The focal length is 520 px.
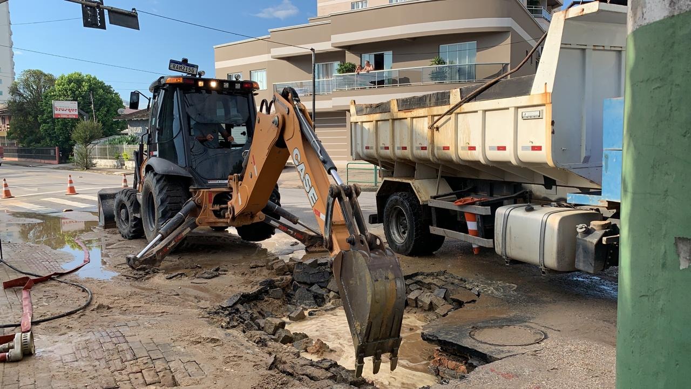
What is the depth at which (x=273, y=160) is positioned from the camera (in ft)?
21.5

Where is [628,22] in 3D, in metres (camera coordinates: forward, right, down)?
(2.00, 1.09, -0.66)

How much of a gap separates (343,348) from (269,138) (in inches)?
102

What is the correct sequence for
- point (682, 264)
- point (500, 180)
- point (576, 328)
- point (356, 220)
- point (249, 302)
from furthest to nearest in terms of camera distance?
point (500, 180) → point (249, 302) → point (576, 328) → point (356, 220) → point (682, 264)

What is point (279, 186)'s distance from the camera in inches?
880

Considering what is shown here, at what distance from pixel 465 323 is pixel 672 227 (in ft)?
13.3

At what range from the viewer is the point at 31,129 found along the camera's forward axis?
167 ft

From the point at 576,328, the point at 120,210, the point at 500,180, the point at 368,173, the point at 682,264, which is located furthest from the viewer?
the point at 368,173

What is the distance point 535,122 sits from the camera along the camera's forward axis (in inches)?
243

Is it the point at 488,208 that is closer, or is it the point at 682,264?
the point at 682,264

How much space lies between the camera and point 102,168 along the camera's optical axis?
125 feet

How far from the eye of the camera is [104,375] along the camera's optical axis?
4.21 meters

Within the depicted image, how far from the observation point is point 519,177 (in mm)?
7289

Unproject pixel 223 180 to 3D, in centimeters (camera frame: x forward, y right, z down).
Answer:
(855, -200, -24)

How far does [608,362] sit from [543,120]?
2835 mm

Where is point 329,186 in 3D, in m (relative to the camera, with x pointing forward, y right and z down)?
(4.58, -0.14, -0.07)

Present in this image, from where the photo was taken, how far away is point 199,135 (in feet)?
28.6

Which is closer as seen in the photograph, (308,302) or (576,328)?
(576,328)

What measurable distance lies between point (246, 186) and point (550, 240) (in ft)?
13.4

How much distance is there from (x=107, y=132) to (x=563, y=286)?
52.0 m

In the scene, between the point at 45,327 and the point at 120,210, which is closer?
the point at 45,327

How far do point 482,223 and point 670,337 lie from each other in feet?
18.2

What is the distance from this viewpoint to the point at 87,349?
15.7 feet
